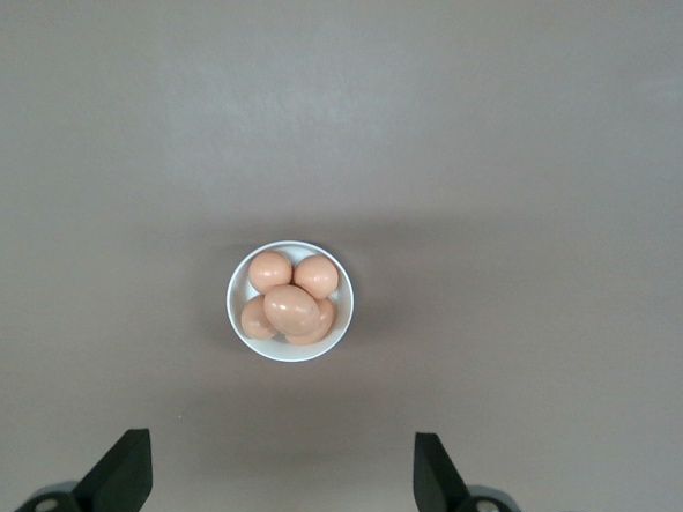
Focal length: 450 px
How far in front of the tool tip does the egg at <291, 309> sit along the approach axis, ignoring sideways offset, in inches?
Approx. 9 inches.

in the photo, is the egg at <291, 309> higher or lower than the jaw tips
Higher.

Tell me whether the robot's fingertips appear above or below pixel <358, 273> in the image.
Below.

